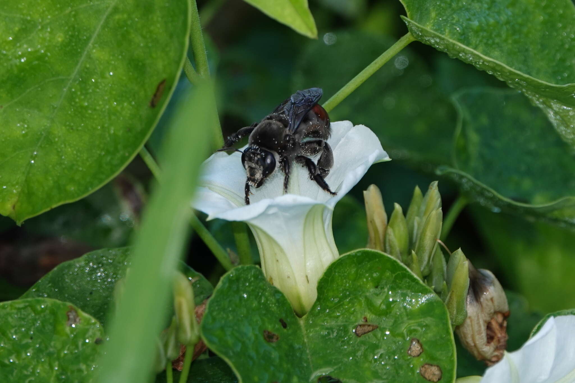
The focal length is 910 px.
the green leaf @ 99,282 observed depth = 8in
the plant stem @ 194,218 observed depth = 8in
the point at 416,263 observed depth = 8in
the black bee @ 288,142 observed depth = 8in
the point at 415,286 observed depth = 7in
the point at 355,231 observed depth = 10in
